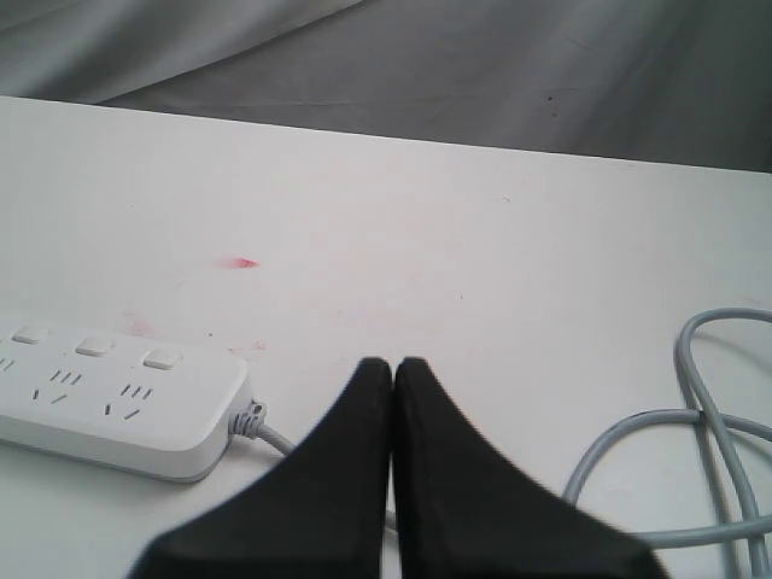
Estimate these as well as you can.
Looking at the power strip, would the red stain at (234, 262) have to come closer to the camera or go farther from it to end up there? closer
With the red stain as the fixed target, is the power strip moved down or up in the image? up
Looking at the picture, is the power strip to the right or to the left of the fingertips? left
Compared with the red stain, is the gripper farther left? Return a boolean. false
